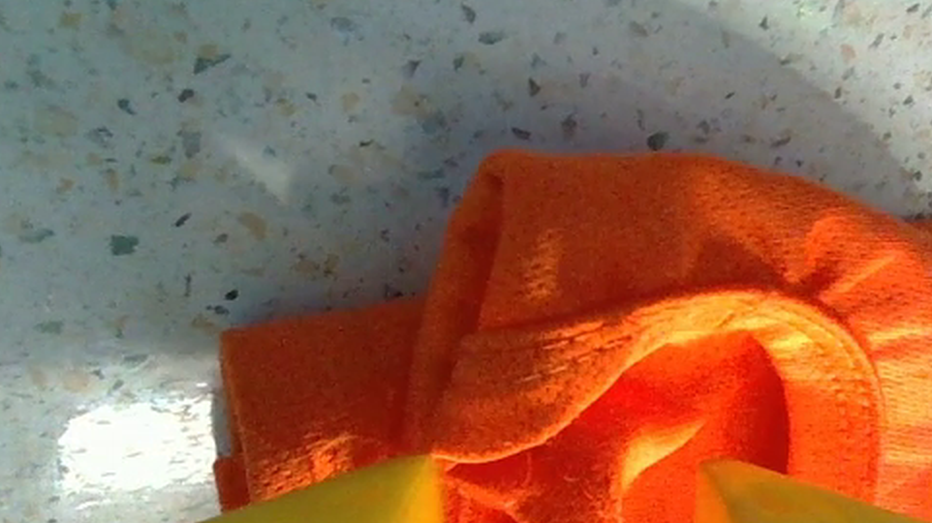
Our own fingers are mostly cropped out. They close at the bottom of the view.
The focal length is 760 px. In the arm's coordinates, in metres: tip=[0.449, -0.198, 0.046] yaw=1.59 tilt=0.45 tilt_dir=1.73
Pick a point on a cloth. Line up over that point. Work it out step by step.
Cloth: at (630, 320)
Spot straight below the gripper: (566, 498)
Error right in the image ≈ 0.008 m
Error up in the image ≈ 0.023 m
Image right, in the arm's axes = (cos(yaw), sin(yaw)) = (cos(1.59), sin(1.59)) = (-0.019, 1.000)
Image up, in the arm's axes = (-sin(yaw), cos(yaw)) = (-1.000, -0.019)
Move = error right · image right + error up · image up = 0.008 · (-0.019, 1.000) + 0.023 · (-1.000, -0.019) = (-0.023, 0.008) m
Goal = tip + move = (0.449, -0.198) + (-0.023, 0.008) = (0.426, -0.190) m
Length of the move = √((-0.023)² + 0.008²) = 0.024 m
Lined up already (within 0.02 m)? 0.024 ≥ 0.02, so no
